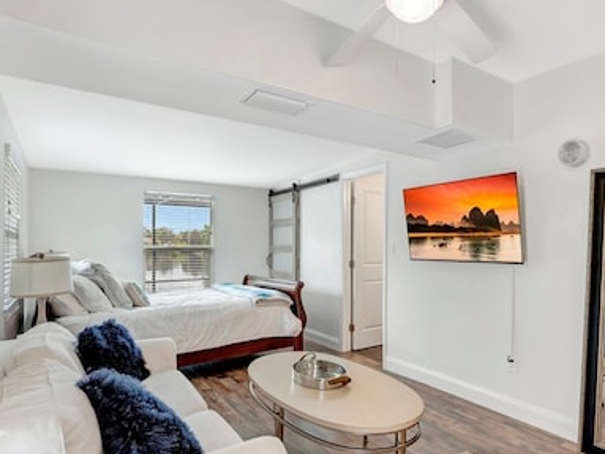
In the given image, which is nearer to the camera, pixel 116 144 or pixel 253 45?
pixel 253 45

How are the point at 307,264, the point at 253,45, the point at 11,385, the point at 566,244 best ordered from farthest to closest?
the point at 307,264 → the point at 566,244 → the point at 253,45 → the point at 11,385

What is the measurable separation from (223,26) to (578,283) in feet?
8.07

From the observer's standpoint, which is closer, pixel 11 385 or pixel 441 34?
pixel 11 385

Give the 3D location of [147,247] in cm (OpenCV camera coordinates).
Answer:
(-210, 31, 628)

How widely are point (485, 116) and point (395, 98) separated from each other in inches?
28.7

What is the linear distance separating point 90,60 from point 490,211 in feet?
8.14

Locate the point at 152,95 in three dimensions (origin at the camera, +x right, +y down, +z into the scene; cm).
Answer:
(-71, -65, 224)

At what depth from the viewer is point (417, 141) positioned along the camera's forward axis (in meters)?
2.85

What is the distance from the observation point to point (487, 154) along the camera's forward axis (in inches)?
117

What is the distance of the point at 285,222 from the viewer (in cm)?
642

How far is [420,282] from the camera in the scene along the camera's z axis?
11.9 feet

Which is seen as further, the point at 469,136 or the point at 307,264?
the point at 307,264

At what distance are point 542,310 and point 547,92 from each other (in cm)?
148

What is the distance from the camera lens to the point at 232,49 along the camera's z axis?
1950 millimetres

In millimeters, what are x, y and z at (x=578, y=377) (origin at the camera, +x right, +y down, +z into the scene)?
(1761, 957, 2293)

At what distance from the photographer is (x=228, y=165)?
16.9ft

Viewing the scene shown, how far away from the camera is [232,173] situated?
18.6 feet

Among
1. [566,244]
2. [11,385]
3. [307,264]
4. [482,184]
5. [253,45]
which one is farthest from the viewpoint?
[307,264]

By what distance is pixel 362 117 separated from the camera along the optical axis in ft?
7.90

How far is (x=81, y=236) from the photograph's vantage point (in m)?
5.87

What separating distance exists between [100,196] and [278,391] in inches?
186

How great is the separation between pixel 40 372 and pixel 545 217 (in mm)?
2787
